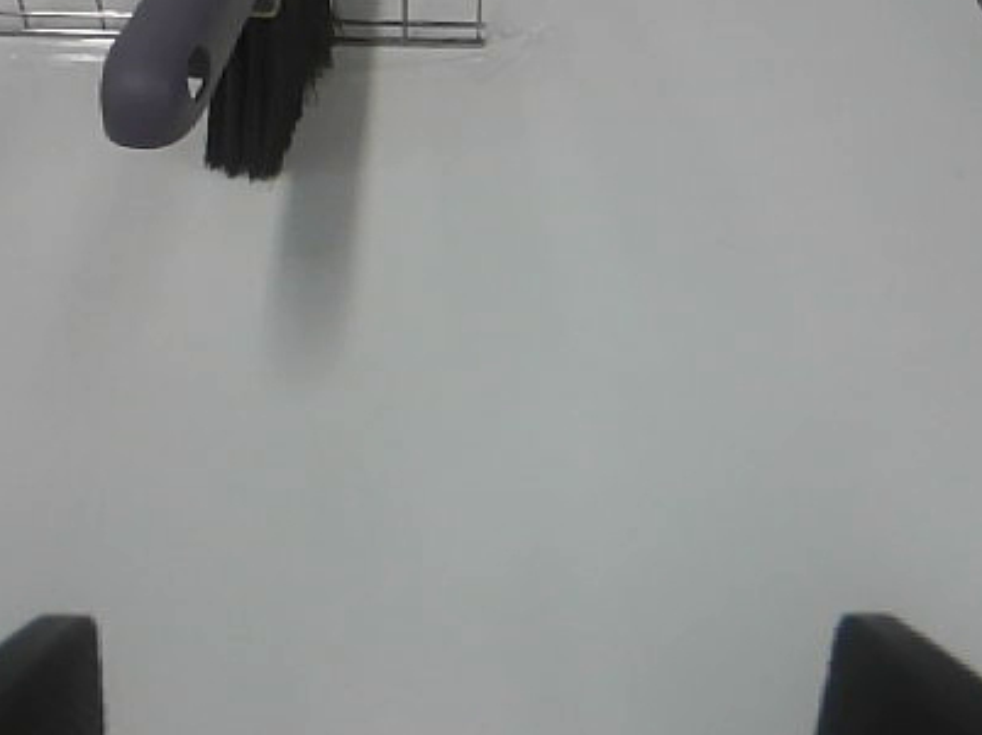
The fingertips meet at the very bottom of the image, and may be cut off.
[INFO] left or right from the fingertips to the brush near (203, 15): left
[INFO] distance from camera to the brush near (203, 15) (mm): 384
[INFO] up/down move to align with the brush near (203, 15) (tool frame) (mm): up 44
